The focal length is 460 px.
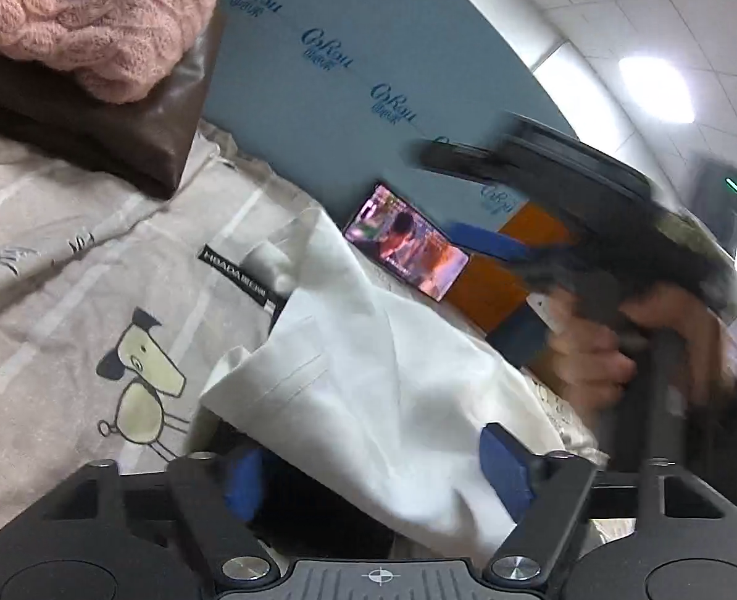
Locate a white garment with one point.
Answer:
[382, 366]

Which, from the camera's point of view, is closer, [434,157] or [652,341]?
[652,341]

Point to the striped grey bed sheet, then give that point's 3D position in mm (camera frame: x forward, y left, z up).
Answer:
[12, 217], at (138, 139, 34)

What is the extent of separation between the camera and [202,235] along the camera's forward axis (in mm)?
248

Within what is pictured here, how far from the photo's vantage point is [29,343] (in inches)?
4.53

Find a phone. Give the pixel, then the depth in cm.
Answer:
[407, 248], 51.1 cm

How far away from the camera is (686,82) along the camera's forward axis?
248.2cm

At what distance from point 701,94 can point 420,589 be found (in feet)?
12.018

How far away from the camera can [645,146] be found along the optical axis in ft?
13.173

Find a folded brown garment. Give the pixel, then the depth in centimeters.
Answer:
(73, 106), 17.7 centimeters

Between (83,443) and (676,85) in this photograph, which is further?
(676,85)

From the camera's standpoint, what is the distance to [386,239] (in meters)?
0.496

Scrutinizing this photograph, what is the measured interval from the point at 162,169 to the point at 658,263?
26.5 cm

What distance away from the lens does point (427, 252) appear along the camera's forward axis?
52.4 cm

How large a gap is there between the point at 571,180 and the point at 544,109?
13.21 inches

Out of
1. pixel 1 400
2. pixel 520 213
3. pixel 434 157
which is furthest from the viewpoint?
pixel 520 213

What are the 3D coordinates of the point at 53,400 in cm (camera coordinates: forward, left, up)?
(11.1, 9.3, -2.8)

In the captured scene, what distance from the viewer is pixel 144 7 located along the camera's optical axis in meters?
0.170

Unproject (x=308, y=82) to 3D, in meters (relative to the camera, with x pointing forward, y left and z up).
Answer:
(0.401, 0.057, 0.206)

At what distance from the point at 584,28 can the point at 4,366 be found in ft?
13.993

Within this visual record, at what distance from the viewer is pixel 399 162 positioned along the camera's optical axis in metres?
0.470

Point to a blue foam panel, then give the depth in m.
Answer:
(351, 32), 0.382 m
